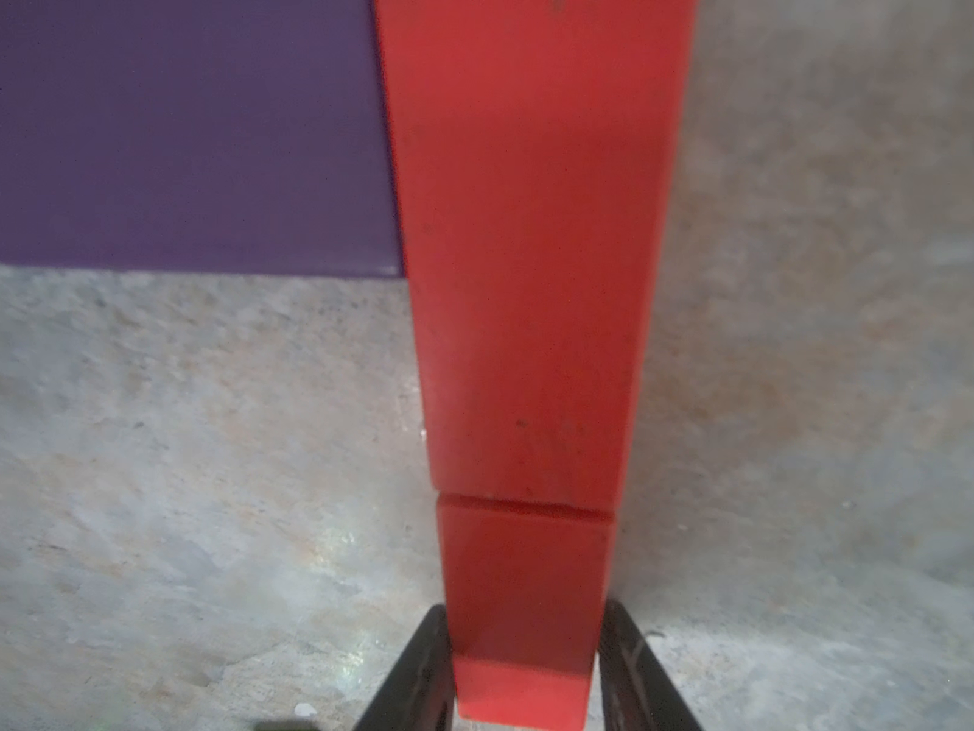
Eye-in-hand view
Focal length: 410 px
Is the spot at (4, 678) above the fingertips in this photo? no
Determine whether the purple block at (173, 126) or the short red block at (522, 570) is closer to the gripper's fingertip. short red block
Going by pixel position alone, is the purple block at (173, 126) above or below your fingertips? above
